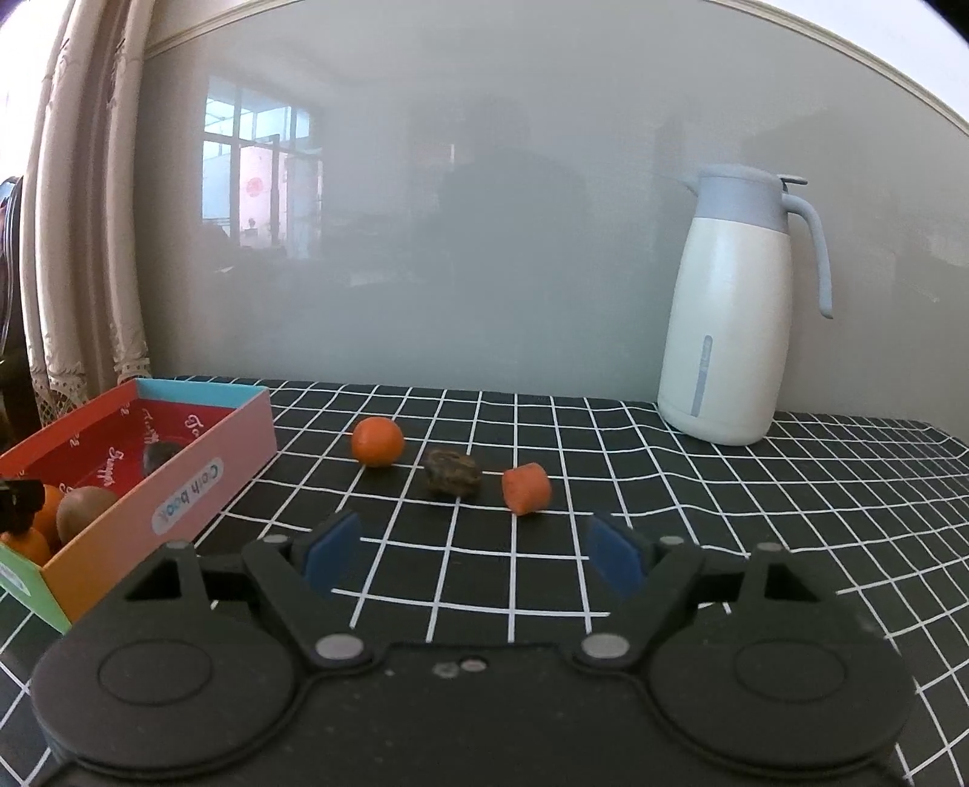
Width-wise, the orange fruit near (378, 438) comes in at 4 centimeters.
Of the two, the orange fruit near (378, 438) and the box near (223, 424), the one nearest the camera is the box.
